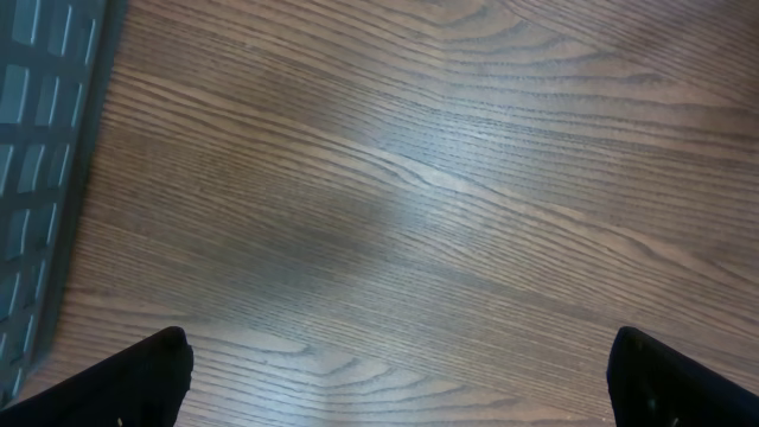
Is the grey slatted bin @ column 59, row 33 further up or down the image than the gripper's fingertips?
up
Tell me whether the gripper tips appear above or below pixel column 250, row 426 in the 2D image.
above
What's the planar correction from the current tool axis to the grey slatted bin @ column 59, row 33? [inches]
left 6.3 in, up 2.7 in
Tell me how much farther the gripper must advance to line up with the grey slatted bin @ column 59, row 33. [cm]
13.8 cm
